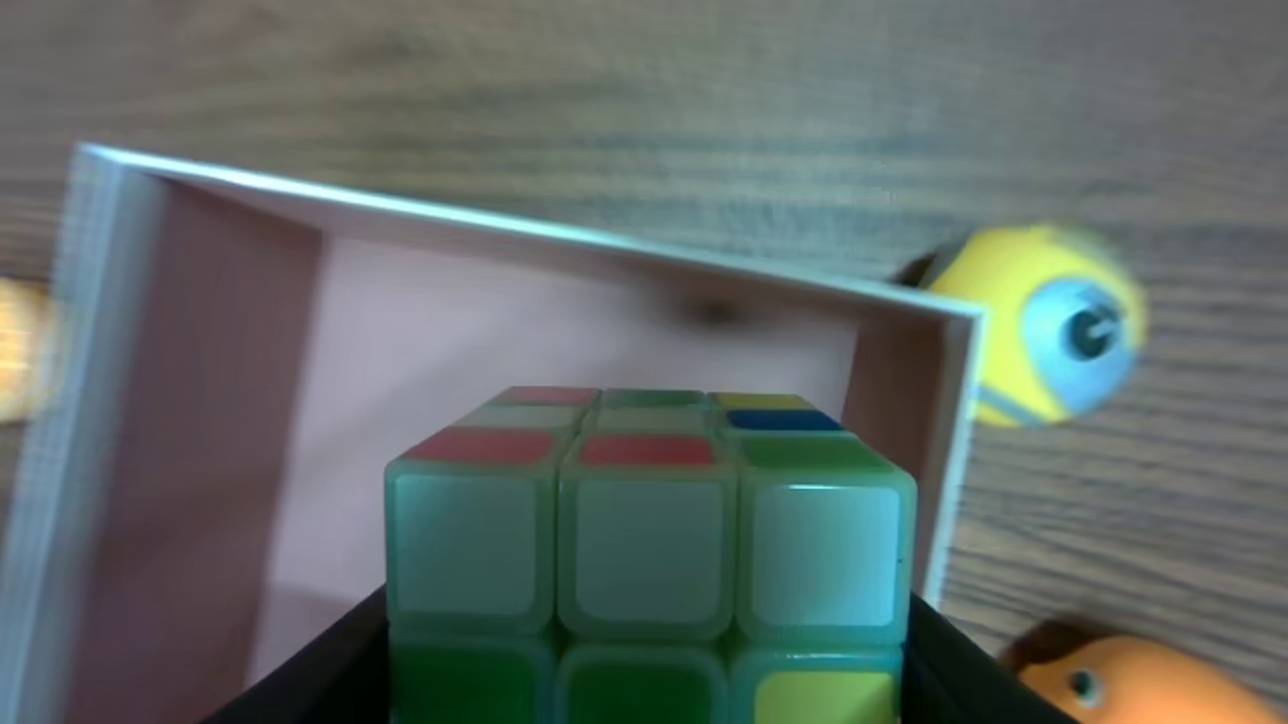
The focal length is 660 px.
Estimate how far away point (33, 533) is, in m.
0.14
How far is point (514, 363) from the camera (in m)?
0.23
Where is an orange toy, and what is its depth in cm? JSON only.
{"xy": [1123, 682], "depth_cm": 17.9}
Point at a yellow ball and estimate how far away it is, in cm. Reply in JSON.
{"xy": [1061, 298], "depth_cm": 16.0}
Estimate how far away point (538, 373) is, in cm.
22.7
